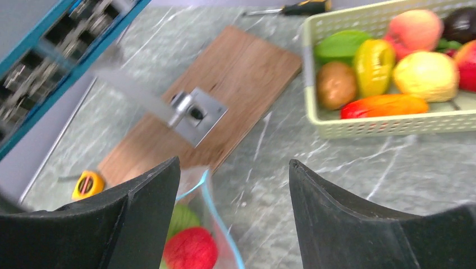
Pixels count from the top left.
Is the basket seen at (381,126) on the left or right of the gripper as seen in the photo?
right
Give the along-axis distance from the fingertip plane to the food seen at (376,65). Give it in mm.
241
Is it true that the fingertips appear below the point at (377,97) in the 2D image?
yes
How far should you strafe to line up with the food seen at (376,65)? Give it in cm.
21.2 to the right
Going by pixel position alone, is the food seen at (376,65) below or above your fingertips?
above
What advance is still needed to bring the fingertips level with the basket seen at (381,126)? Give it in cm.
15.1
